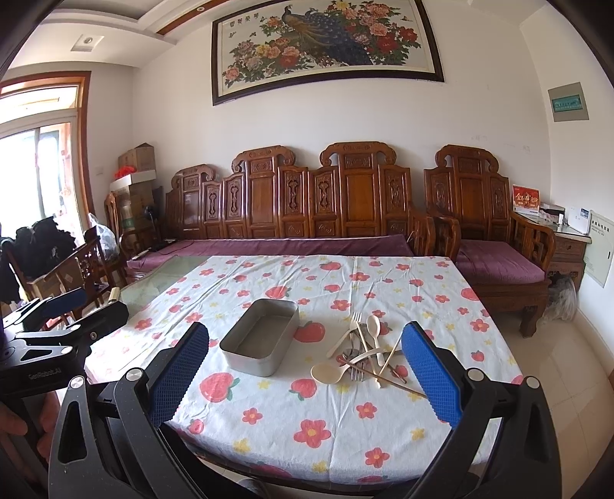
The surface at (366,423) sits 12.1 inches from the camera.
In camera coordinates, the counter located at (345,434) has a depth of 11.6 inches.
Of the utensils located at (365,353) and the empty tin located at (261,337), the one nearer the lens is the utensils.
From the viewpoint of this photo, the surface at (506,256) is 38.7 inches away.
The surface at (209,316) sits deeper in the scene than the surface at (383,372), by 9.1 inches.
